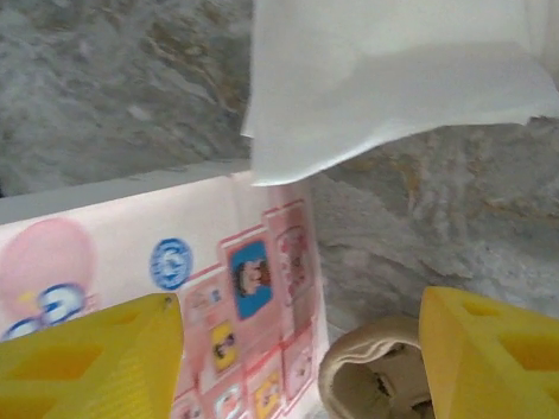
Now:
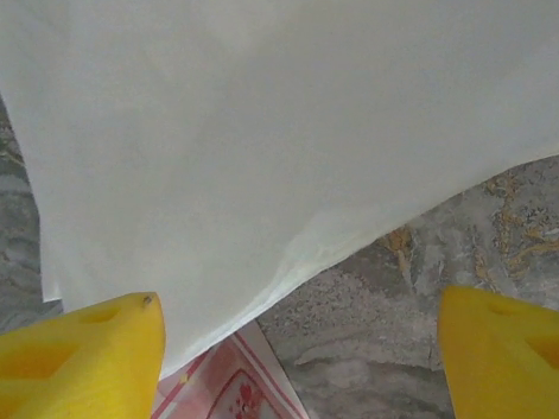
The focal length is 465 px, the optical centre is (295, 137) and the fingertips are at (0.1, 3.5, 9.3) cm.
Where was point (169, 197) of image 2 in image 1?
[315, 110]
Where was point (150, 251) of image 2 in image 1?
[301, 129]
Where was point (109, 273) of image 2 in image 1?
[278, 135]
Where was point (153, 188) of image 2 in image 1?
[308, 104]
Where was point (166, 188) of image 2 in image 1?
[315, 106]
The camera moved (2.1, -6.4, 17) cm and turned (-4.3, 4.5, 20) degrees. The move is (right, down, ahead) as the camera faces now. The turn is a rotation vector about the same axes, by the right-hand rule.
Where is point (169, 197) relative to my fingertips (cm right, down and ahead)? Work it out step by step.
Match in image 1: (315, 110)
Lens distortion: small
Corrected for the turn = (315, 110) rotated by (4.3, -4.5, -20) degrees = (263, 77)
Disparity in y = 77 - 197 = -120 px
Pixels from centre = 77 - 137 = -60 px
Depth = (focal length * move down - pixels from centre * move ahead) / disparity = (465 * (-6.4) - (-60) * 17) / (-120) = (-2976 - (-1020)) / (-120) = -1956 / (-120) = 16.3 cm
Right of the camera = (x - centre x) * depth / focal length = (169 - 295) * 16.3 / 465 = -4.4 cm
Down from the camera = (y - centre y) * depth / focal length = (197 - 137) * 16.3 / 465 = 2.1 cm
Offset = (right, down, depth) - fingertips = (-4.4, 2.1, 16.3) - (0.1, 3.5, 9.3) = (-4.5, -1.4, 7.0) cm
Would the fingertips close on that exact spot? no
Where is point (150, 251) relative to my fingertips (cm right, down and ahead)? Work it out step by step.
Match in image 1: (301, 129)
Lens distortion: small
Corrected for the turn = (301, 129) rotated by (4.3, -4.5, -20) degrees = (256, 99)
Disparity in y = 99 - 251 = -152 px
Pixels from centre = 99 - 137 = -38 px
Depth = (focal length * move down - pixels from centre * move ahead) / disparity = (465 * (-6.4) - (-38) * 17) / (-152) = (-2976 - (-646)) / (-152) = -2330 / (-152) = 15.3 cm
Right of the camera = (x - centre x) * depth / focal length = (150 - 295) * 15.3 / 465 = -4.8 cm
Down from the camera = (y - centre y) * depth / focal length = (251 - 137) * 15.3 / 465 = 3.8 cm
Offset = (right, down, depth) - fingertips = (-4.8, 3.8, 15.3) - (0.1, 3.5, 9.3) = (-4.9, 0.3, 6.0) cm
Would the fingertips close on that exact spot? no
